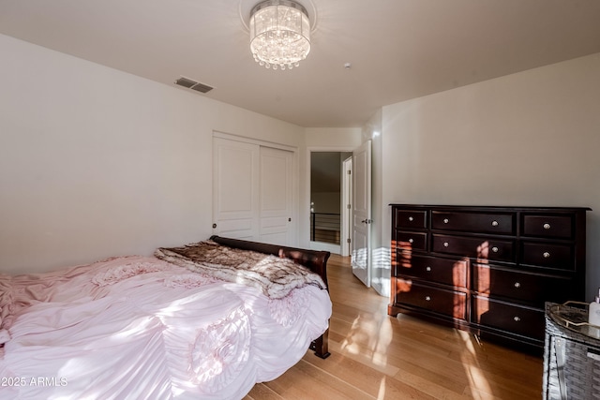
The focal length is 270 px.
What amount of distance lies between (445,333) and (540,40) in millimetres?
2526

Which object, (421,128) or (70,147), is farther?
(421,128)

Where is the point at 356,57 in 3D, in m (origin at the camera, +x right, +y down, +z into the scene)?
(0.49, -1.22, 2.28)

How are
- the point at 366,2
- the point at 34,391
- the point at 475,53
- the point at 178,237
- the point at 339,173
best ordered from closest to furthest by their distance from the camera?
1. the point at 34,391
2. the point at 366,2
3. the point at 475,53
4. the point at 178,237
5. the point at 339,173

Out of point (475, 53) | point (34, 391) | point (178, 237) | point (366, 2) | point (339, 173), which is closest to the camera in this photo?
point (34, 391)

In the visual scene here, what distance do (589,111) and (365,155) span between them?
2174 millimetres

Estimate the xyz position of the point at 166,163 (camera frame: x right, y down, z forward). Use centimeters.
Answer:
(-144, -39, 286)

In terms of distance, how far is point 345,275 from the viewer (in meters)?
4.29

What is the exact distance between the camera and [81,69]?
2.31m

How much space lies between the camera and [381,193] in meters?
3.53

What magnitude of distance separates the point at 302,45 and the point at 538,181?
2433 millimetres

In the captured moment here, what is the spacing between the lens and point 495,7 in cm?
167

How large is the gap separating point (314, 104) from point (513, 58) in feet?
6.53

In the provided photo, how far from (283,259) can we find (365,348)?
1.02 m

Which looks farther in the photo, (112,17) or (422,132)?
(422,132)

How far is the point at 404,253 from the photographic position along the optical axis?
2.79 metres

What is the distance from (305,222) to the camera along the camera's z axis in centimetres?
459

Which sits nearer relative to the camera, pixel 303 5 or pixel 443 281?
pixel 303 5

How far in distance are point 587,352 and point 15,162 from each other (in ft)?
12.3

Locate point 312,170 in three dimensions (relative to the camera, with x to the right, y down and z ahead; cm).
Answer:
(34, -80, 711)

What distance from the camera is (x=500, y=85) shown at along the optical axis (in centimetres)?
262

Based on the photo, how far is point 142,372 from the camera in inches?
42.8

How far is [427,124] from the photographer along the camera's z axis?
3133mm
